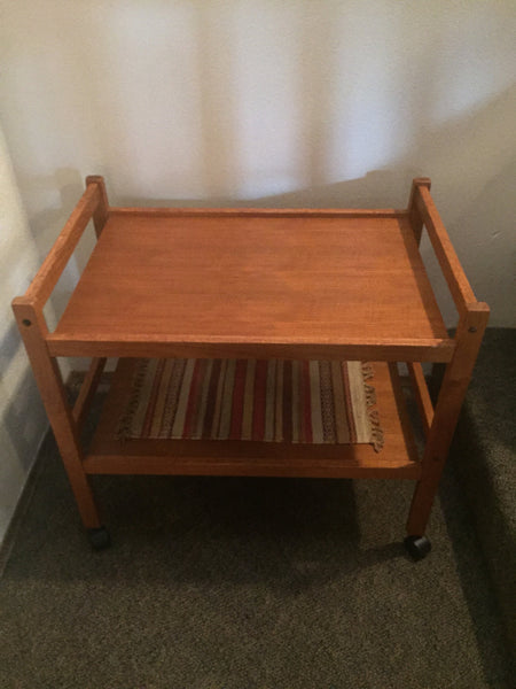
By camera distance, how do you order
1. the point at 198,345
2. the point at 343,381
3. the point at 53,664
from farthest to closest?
the point at 343,381 > the point at 53,664 > the point at 198,345

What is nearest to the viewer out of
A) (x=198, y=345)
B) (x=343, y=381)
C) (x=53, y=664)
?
(x=198, y=345)

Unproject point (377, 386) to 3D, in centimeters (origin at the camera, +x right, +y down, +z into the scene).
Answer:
(27, 10, 128)

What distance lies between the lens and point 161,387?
4.26 feet

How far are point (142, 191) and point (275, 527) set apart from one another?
838 millimetres

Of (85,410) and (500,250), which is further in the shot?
(500,250)

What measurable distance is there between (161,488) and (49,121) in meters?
0.88

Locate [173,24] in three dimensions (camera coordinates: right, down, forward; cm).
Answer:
(-16, -62, 109)

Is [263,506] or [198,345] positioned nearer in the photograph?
[198,345]

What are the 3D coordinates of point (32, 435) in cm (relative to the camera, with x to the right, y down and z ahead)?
(-57, 23, 143)

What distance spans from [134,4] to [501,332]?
3.72 feet

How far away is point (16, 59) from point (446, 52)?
33.8 inches

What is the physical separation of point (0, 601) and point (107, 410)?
1.48 feet

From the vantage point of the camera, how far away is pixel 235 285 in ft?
3.43

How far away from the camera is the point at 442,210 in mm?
1323

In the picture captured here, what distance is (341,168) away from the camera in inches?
50.2

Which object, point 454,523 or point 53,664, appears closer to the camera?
point 53,664

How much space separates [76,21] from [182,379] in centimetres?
76

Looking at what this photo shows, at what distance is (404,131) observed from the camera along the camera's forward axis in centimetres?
122

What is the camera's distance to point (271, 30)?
1100 millimetres

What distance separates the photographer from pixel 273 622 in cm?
114

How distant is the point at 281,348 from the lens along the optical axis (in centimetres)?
91

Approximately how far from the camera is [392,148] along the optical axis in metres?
1.25
